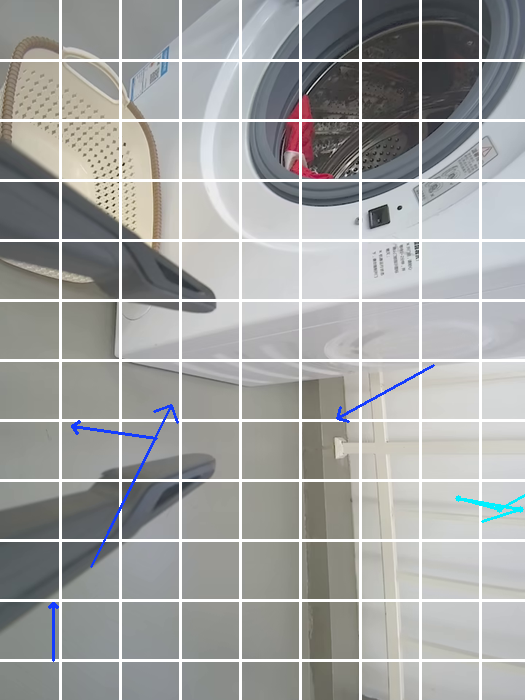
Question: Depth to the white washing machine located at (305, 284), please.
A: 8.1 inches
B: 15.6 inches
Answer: B

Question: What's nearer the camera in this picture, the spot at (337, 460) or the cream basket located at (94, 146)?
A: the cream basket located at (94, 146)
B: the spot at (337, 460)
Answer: A

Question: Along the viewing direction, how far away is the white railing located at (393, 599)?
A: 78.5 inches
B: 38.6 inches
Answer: B

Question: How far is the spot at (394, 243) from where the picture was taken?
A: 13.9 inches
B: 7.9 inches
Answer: A

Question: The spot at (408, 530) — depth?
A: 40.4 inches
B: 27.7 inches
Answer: A

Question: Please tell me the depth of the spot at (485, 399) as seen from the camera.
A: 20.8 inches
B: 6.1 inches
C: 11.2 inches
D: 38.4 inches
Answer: D

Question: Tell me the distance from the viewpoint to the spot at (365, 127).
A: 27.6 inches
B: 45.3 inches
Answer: A

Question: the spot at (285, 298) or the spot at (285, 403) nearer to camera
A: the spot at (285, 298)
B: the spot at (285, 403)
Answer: A

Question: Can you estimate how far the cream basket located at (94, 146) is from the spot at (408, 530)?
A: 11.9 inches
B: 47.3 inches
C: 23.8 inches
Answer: B

